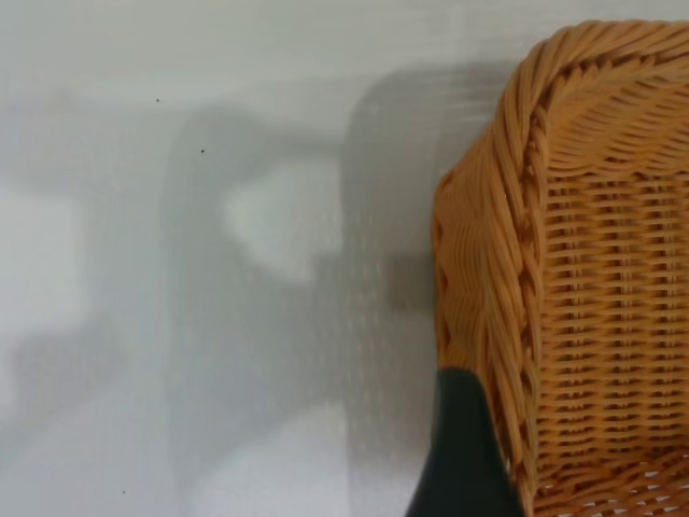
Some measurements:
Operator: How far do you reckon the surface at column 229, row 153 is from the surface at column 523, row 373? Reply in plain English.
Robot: Close to 13.1 cm.
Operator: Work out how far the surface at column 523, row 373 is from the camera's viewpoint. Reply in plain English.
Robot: Roughly 17.3 cm.
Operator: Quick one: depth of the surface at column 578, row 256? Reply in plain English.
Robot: Estimated at 26.9 cm.
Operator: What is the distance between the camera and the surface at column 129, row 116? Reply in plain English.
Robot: 22.9 cm or so.
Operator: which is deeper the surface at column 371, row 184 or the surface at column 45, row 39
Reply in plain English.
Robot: The surface at column 371, row 184 is the farther one.
